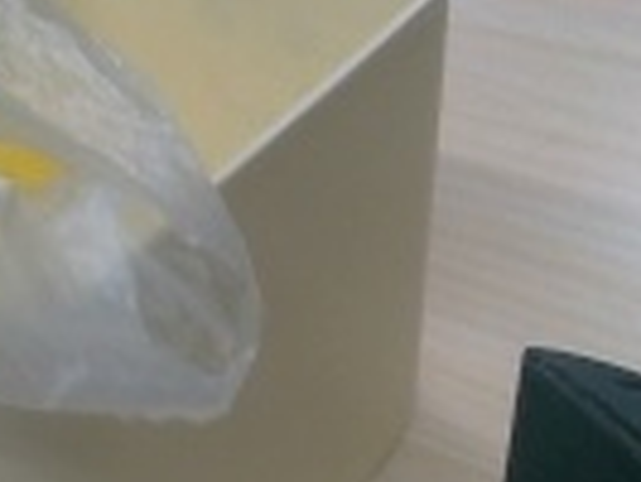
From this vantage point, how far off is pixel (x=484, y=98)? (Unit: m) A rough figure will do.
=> 0.45
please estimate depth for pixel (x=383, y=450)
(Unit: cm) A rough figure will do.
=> 31
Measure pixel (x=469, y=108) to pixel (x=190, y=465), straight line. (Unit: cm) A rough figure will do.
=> 26
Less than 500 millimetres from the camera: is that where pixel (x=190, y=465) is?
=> Yes.
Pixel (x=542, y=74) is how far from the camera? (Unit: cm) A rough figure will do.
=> 46
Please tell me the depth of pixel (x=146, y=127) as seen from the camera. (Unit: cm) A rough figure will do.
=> 15
